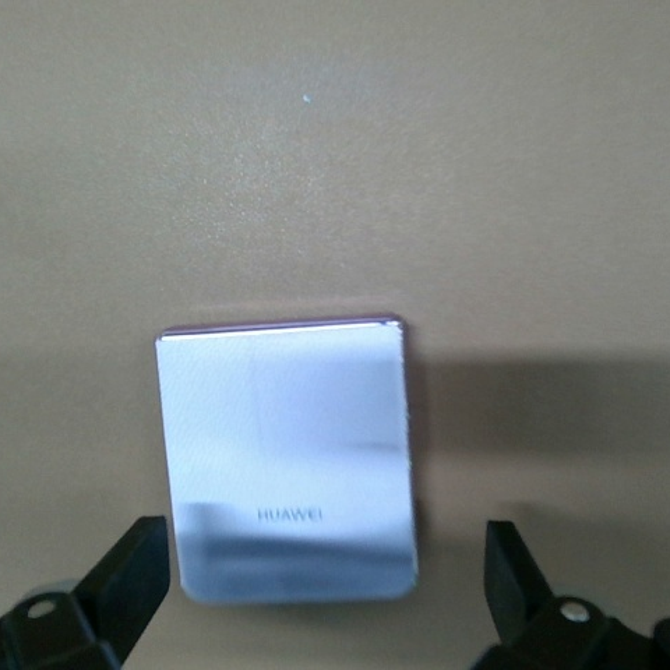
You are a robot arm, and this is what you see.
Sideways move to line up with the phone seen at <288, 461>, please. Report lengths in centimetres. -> left: 1.3cm
